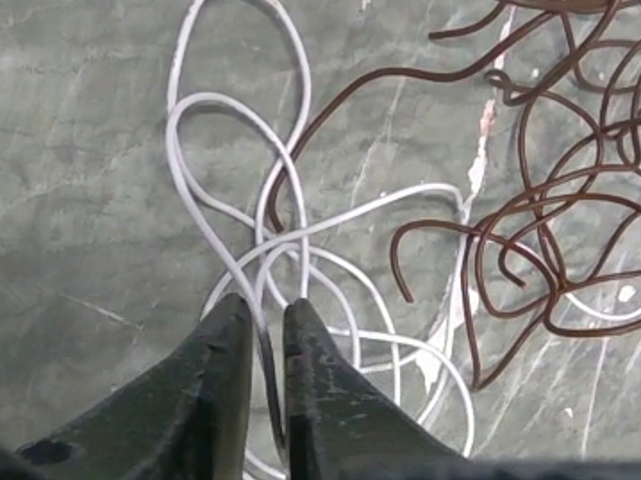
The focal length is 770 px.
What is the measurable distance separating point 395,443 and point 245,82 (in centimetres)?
11.7

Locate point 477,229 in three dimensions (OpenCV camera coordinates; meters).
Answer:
(0.045, -0.003, 0.225)

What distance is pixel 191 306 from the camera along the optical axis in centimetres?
18.6

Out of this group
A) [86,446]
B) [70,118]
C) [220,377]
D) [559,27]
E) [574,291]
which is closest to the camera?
[86,446]

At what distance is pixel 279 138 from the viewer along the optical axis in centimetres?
18.6

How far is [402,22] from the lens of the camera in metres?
0.20

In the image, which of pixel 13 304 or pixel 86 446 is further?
pixel 13 304

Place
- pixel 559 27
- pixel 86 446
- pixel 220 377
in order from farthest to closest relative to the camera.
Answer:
1. pixel 559 27
2. pixel 220 377
3. pixel 86 446

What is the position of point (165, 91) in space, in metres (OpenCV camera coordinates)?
(-0.034, -0.033, 0.168)

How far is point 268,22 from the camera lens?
176 mm

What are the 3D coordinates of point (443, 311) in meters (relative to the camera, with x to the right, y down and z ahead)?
(0.036, 0.021, 0.231)

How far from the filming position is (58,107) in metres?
0.16

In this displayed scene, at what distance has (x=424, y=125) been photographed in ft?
0.68

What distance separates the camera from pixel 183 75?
0.17 m

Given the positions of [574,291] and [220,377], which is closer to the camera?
[220,377]

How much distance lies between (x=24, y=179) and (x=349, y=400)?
9.7 cm

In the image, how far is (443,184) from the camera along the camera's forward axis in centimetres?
21.7

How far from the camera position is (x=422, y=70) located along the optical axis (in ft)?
0.67

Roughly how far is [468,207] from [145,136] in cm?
10.0

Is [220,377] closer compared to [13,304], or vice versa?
[220,377]

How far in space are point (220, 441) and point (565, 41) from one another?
182mm

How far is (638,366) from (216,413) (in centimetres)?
24.3

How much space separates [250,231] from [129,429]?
0.358ft
